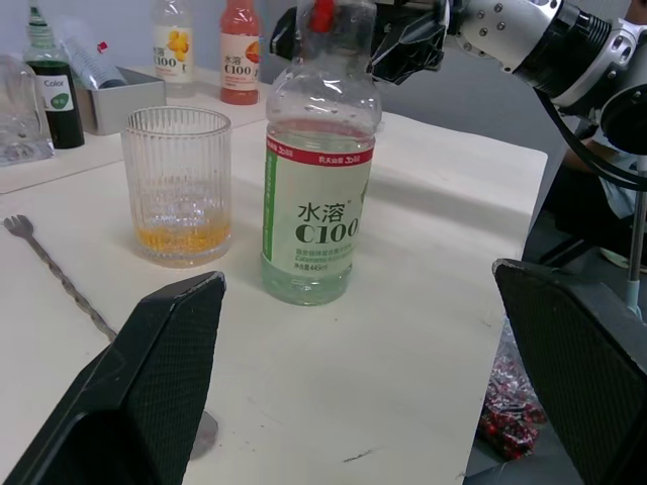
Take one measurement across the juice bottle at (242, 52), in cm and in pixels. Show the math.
Actual span ≈ 6.0 cm
Edges: (221, 52), (260, 52)
Apparent span = 260 - 221 = 39 px
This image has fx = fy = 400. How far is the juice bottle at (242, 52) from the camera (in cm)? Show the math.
Depth = focal length × actual span / apparent span = 400 × 6.0 / 39 = 61.5 cm
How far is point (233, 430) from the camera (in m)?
0.178
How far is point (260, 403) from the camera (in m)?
0.192
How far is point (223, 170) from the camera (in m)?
0.264
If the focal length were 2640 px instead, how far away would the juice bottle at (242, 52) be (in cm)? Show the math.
Depth = focal length × actual span / apparent span = 2640 × 6.0 / 39 = 406.2 cm
